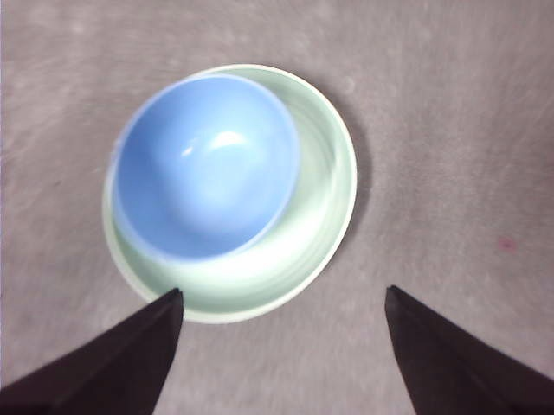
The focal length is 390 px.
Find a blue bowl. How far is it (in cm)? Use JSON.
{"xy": [209, 153], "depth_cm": 33.7}
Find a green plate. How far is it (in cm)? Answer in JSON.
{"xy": [237, 287], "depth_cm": 30.0}
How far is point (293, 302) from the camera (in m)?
0.29
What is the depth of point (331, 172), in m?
0.31
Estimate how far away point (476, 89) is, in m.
0.30
